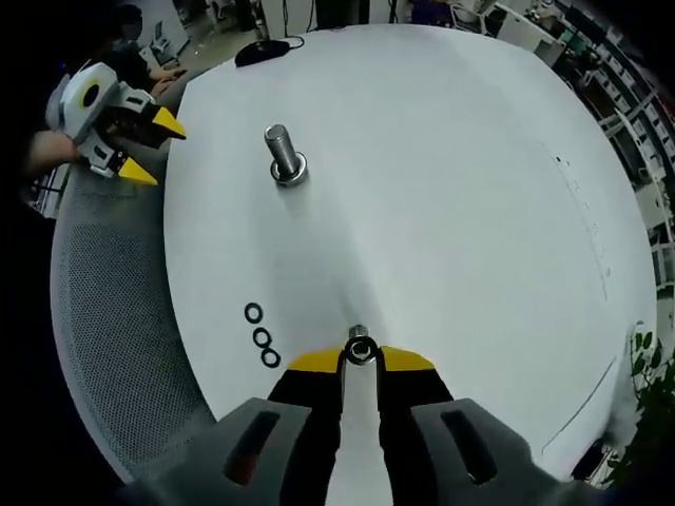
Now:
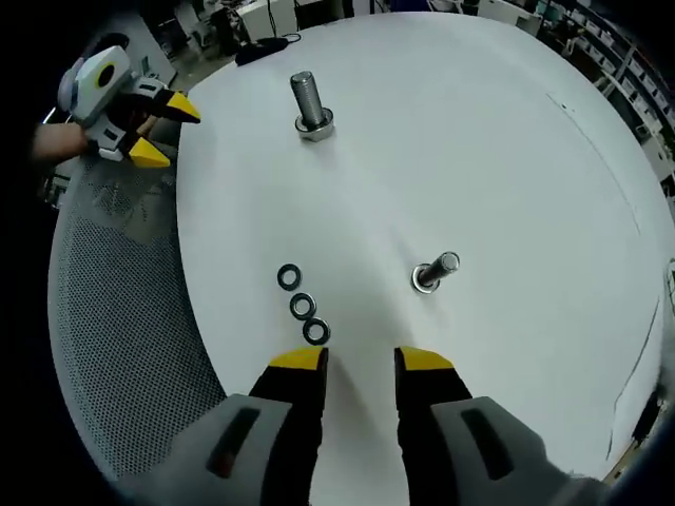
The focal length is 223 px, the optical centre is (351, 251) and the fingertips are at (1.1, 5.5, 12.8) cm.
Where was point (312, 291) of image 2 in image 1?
[270, 327]
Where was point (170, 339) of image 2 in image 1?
[158, 344]
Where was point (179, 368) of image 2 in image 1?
[166, 371]
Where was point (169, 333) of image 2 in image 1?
[156, 337]
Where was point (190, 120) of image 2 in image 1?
[176, 136]
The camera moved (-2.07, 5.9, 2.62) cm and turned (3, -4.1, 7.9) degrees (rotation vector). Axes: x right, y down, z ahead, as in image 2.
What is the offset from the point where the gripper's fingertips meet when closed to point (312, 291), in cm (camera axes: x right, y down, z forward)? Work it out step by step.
Same point in image 1: (270, 327)
Lens distortion: too large to triangulate
Depth ≈ 15.7 cm
Right of the camera = (x - centre x) · depth / focal length = (312 - 351) · 15.7 / 223 = -2.7 cm
Down from the camera = (y - centre y) · depth / focal length = (291 - 251) · 15.7 / 223 = 2.8 cm
From the fingertips = (right, down, depth) - fingertips = (-2.7, 2.8, 15.7) - (1.1, 5.5, 12.8) = (-3.8, -2.7, 2.9) cm
Is that point where the fingertips would close? no
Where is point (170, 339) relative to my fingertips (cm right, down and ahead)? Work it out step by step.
Same point in image 1: (158, 344)
Lens distortion: too large to triangulate
Depth ≈ 14.8 cm
Right of the camera ≈ -17.5 cm
Down from the camera ≈ 8.6 cm
From the fingertips = (right, down, depth) - fingertips = (-17.5, 8.6, 14.8) - (1.1, 5.5, 12.8) = (-18.6, 3.1, 2.0) cm
Is that point where the fingertips would close? no
